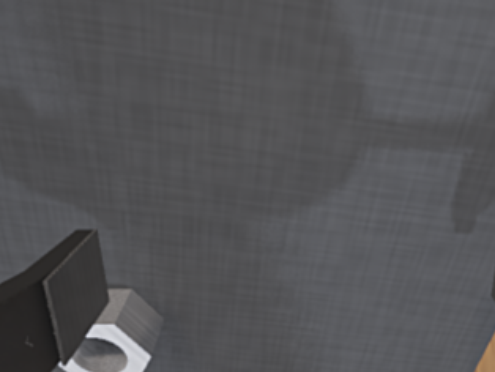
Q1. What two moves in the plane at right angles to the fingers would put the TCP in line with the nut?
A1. You'd go 60 mm to the left and 36 mm down.

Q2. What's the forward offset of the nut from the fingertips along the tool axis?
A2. Around 18 mm to go.

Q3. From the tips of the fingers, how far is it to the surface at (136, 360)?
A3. About 79 mm from the surface at (136, 360).

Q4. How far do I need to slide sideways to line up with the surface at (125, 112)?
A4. It's 51 mm to the left.

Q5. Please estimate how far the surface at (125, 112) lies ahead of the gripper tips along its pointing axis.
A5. I'd say 20 mm.

